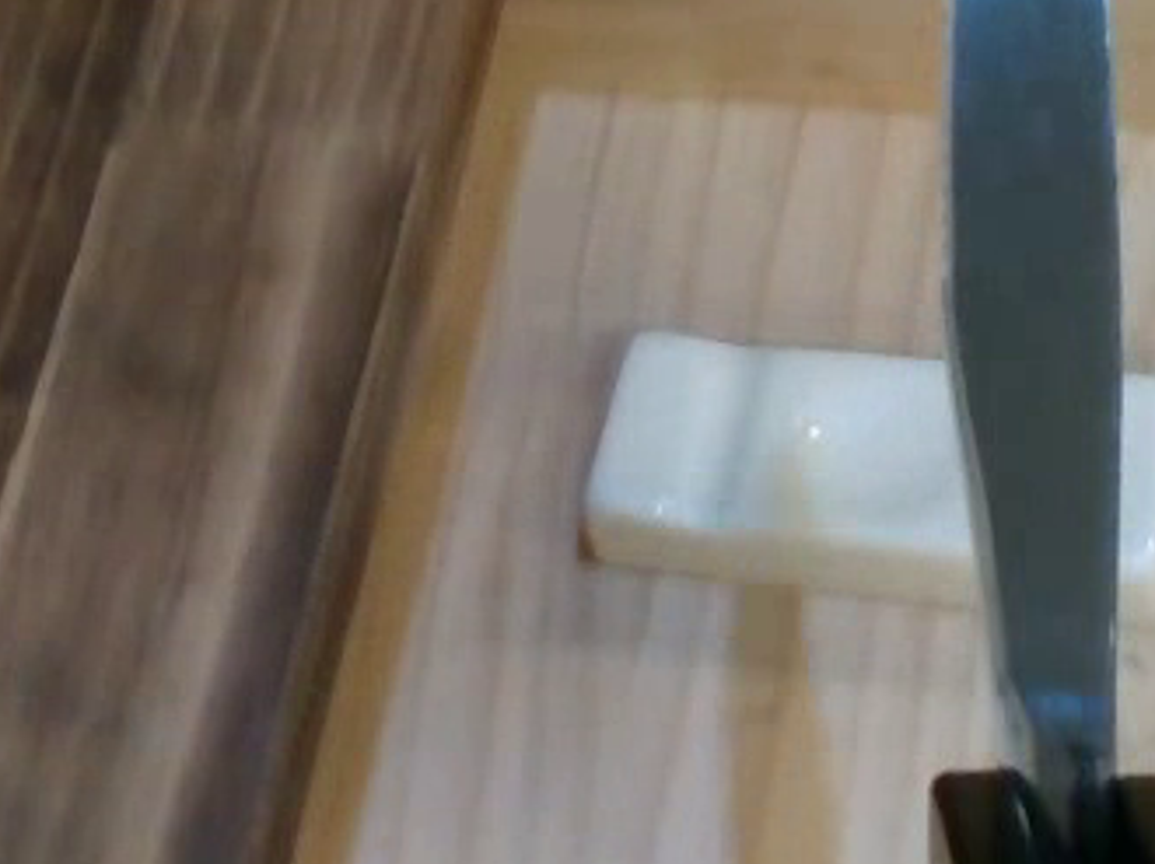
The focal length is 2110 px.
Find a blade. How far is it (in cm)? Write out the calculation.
Position in the image: (1034, 134)
Endpoints: (951, 254), (1119, 249)
Size in pixels = √((1119 - 951)² + (254 - 249)²) = 168 px
Real size ≈ 1.3 cm
Depth = focal length × real size / size in pixels = 2110 × 1.3 / 168 = 16.3 cm
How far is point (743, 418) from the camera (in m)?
0.389
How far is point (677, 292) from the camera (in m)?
0.422
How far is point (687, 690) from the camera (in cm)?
39.0
